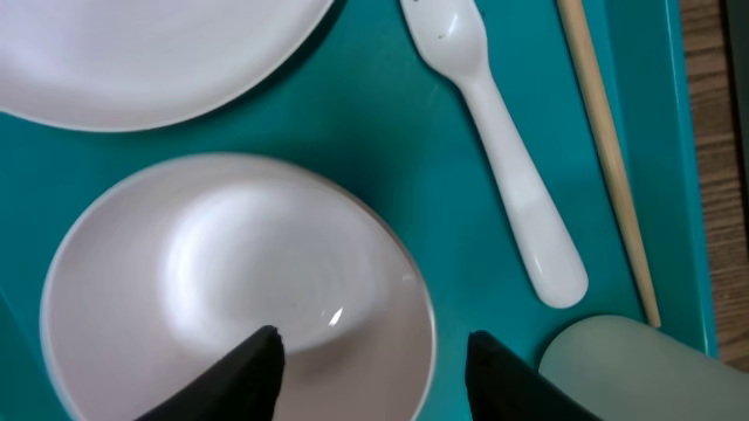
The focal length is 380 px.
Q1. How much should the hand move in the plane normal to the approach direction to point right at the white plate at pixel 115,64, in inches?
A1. left 3.8, then up 2.3

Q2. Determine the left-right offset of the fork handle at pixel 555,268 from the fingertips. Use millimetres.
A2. right 75

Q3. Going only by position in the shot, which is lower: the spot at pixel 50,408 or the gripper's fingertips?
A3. the spot at pixel 50,408

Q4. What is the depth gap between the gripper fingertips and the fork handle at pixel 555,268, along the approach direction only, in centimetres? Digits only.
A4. 6.0

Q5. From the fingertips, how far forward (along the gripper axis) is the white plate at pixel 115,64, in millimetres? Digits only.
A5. 81

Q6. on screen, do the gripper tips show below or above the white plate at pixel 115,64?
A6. below

